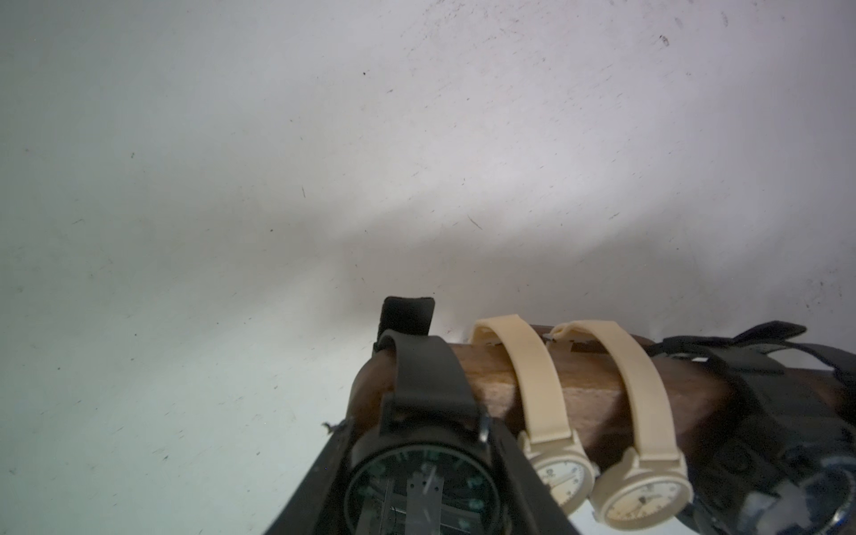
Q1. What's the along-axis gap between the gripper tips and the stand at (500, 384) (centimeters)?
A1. around 1.0 centimeters

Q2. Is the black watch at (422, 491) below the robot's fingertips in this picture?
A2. yes

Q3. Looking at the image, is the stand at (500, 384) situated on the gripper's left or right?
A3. right

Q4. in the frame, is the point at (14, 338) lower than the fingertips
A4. no

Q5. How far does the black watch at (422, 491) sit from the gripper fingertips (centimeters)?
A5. around 2.0 centimeters

